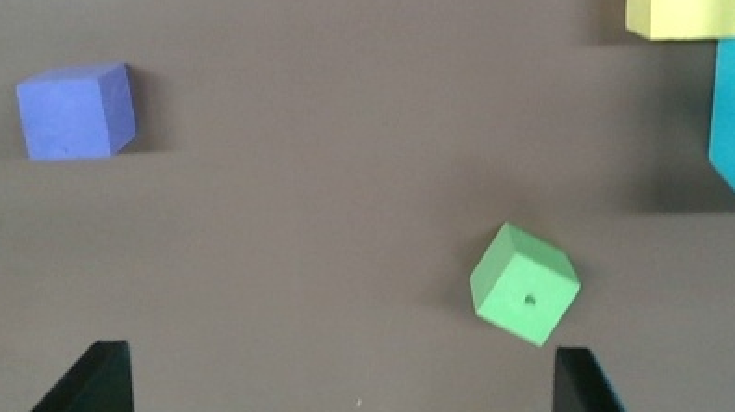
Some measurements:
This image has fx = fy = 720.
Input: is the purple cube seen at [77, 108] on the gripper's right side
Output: no
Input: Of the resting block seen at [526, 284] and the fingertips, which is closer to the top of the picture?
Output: The resting block seen at [526, 284] is closer to the top edge than the fingertips.
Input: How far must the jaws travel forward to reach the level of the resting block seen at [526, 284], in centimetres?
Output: 37.7 centimetres forward.
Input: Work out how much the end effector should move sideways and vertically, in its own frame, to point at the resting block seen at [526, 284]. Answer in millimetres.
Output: Shift 115 millimetres to the right and 127 millimetres down.
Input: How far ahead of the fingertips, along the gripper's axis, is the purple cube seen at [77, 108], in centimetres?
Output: Approx. 36.6 centimetres.
